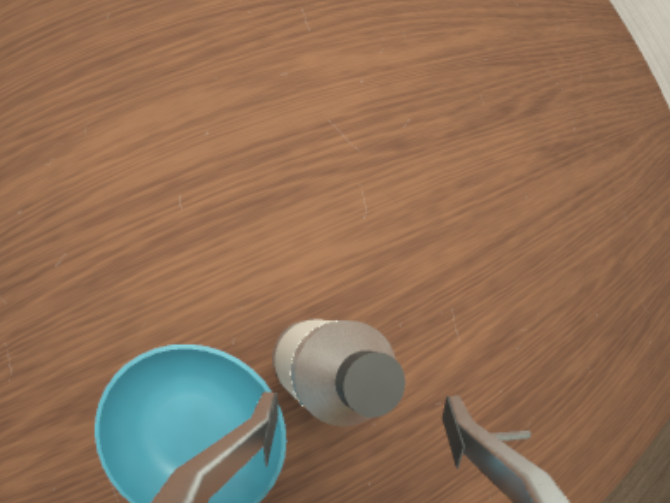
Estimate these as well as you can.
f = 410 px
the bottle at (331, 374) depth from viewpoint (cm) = 19.0
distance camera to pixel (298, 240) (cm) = 30.9
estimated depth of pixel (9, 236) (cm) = 24.4
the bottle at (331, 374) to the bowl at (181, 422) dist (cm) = 14.1
